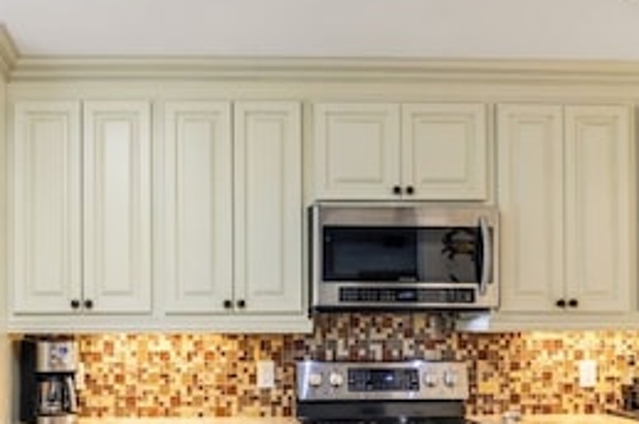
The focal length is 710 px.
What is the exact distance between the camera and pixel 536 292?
309 cm

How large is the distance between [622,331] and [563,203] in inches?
25.1

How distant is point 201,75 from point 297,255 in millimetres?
814

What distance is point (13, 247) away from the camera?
2638 millimetres

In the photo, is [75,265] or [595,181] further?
[595,181]

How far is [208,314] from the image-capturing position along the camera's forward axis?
2.78 metres

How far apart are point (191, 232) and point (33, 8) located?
99cm

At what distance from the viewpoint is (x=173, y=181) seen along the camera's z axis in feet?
9.26

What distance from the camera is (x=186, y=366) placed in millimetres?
2969

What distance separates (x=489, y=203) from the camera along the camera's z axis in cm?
310

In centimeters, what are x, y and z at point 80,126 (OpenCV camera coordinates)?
(-96, -34, 279)

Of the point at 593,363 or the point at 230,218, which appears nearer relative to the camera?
the point at 230,218

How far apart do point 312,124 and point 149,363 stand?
1.21 meters

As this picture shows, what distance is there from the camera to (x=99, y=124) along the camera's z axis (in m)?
2.80

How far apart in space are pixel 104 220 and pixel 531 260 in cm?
174

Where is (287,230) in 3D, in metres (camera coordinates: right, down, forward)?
(-0.15, 0.08, 2.90)

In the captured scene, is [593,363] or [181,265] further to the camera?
[593,363]

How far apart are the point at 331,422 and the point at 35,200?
1516 mm

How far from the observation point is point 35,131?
2.74 m

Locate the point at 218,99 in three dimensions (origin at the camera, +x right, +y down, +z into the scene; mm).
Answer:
(-424, -438, 2917)

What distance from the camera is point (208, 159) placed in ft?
9.41
